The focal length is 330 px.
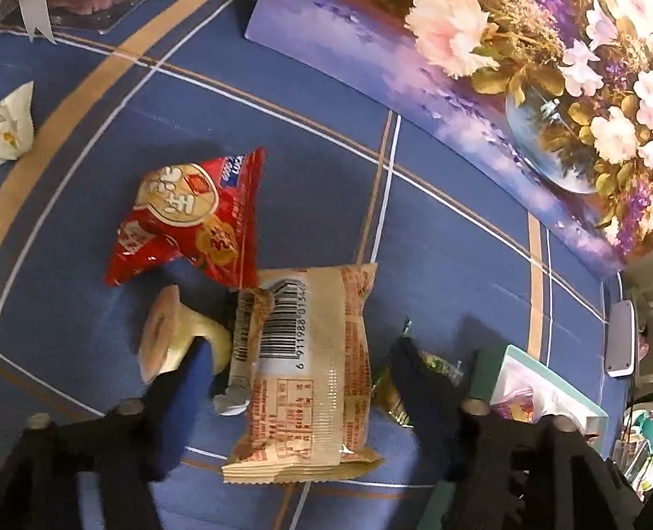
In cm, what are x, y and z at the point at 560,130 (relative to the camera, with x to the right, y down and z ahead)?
(23.1, -12.7, 24.3)

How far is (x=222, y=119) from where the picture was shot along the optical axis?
0.669 feet

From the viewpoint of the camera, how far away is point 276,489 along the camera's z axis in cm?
15.3

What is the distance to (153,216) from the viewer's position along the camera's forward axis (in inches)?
4.70

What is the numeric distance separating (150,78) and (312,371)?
8.89 inches

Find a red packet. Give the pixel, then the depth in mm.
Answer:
(188,222), 126 mm

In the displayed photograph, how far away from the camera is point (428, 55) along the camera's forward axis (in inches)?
8.83

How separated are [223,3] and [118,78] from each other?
0.493 ft

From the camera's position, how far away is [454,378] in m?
0.195

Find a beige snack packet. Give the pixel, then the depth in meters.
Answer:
(306, 362), 0.115 meters

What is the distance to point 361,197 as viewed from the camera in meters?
0.231

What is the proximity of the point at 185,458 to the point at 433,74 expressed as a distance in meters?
0.326

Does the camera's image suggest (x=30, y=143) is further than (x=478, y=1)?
No

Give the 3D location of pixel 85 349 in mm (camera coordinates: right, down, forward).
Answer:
(-122, 45, 133)

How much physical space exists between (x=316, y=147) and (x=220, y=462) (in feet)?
0.698

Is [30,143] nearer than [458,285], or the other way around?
[30,143]

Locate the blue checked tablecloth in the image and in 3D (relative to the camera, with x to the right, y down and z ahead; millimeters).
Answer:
[86, 319], at (-124, 29, 137)

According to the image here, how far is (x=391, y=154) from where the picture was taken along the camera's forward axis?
0.848 ft

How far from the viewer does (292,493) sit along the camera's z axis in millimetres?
155
